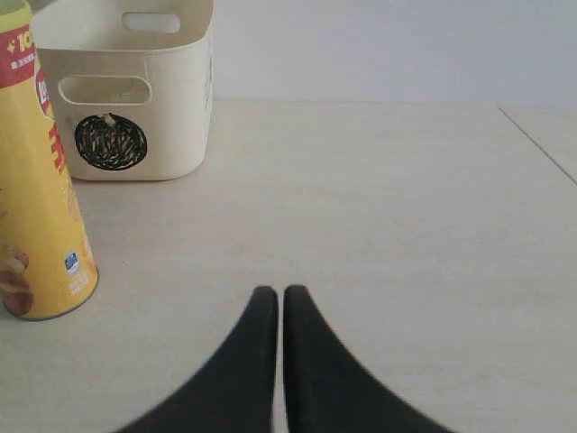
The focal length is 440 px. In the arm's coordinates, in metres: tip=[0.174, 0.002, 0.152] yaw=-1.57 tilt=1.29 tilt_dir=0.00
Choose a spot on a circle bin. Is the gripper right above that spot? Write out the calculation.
Circle bin: at (129, 65)
Where the gripper would land: below the image
Gap right in the image ≈ -0.134 m
Gap up in the image ≈ 0.306 m
Image right, in the arm's axes = (cos(yaw), sin(yaw)) = (cos(-1.57), sin(-1.57)) = (0.001, -1.000)
Image up, in the arm's axes = (-sin(yaw), cos(yaw)) = (1.000, 0.001)
Move = gap right × image right + gap up × image up = -0.134 × (0.001, -1.000) + 0.306 × (1.000, 0.001) = (0.306, 0.134) m
New position = tip + move = (0.174, 0.002) + (0.306, 0.134) = (0.480, 0.136) m
Length of the move = √(0.306² + 0.134²) = 0.334 m
Lined up (within 0.02 m)? 0.334 ≥ 0.02, so no
